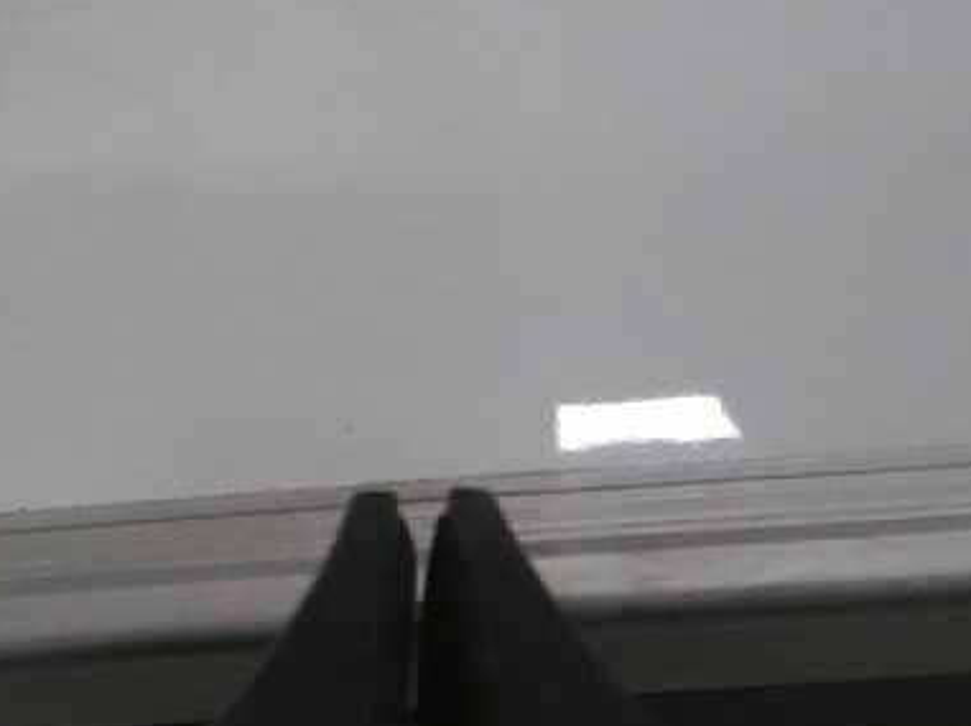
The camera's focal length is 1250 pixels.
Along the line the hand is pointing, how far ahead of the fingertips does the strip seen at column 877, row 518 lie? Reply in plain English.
The strip seen at column 877, row 518 is 5.5 centimetres ahead.
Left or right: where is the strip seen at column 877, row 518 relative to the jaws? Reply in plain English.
Confirmed: right.
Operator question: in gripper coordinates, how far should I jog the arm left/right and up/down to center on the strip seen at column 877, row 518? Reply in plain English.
Shift 6.6 centimetres right and 3.0 centimetres down.
